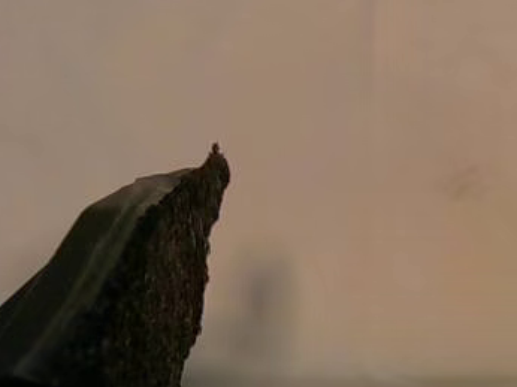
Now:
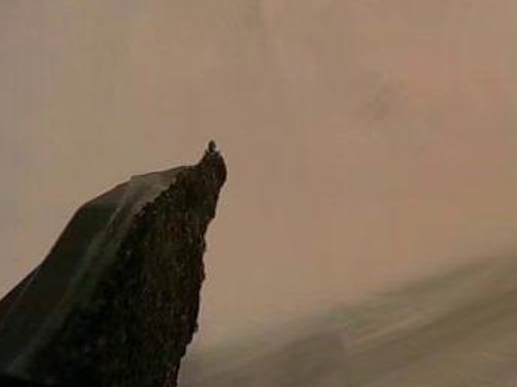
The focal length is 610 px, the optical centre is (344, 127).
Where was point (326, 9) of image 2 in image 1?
[436, 63]
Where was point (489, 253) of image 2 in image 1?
out of view
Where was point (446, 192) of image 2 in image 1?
[499, 295]
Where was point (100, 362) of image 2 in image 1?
on the gripper
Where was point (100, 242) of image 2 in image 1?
on the gripper
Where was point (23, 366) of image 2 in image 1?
on the gripper
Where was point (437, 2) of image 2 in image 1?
out of view
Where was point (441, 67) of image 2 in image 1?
out of view
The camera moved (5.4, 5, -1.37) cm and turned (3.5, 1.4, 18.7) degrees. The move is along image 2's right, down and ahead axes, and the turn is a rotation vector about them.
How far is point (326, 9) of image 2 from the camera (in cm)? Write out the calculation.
Match in image 1: (436, 63)
Lens distortion: small
Corrected for the turn = (436, 63) rotated by (-3.5, -1.4, -18.7) degrees = (401, 77)
Shift in x = 401 - 326 = 75 px
Pixels from centre = 401 - 344 = 57 px
Depth = (focal length · move right - pixels from centre · move ahead) / shift = (610 · 5.4 - 57 · (-1.37)) / 75 = (3294 - (-78.09)) / 75 = 3372.09 / 75 = 45.0 cm
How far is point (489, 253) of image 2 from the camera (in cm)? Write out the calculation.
Match in image 1: out of view, so can't triangulate
Depth by eye ≈ 36.7 cm
